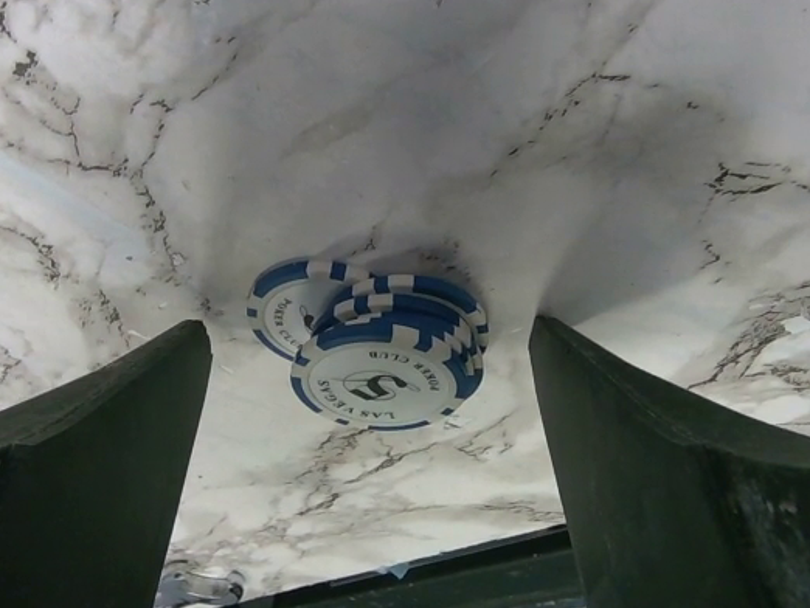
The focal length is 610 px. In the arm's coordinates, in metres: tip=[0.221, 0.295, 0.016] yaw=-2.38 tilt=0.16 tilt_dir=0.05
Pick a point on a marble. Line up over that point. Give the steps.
Marble: pixel (593, 103)
Where the gripper would land: (370, 334)
Offset right in the picture ≈ 0.041 m
Offset up in the picture ≈ 0.063 m
Picture right, in the arm's axes = (cos(yaw), sin(yaw)) = (cos(-2.38), sin(-2.38)) = (-0.724, -0.690)
Picture up, in the arm's axes = (-sin(yaw), cos(yaw)) = (0.690, -0.724)
Move = offset right × picture right + offset up × picture up = 0.041 × (-0.724, -0.690) + 0.063 × (0.690, -0.724) = (0.014, -0.074) m
Goal = tip + move = (0.221, 0.295) + (0.014, -0.074) = (0.235, 0.221) m
Distance to move = √(0.014² + (-0.074)²) = 0.075 m
Lined up before moving (within 0.02 m)? 0.075 ≥ 0.02, so no
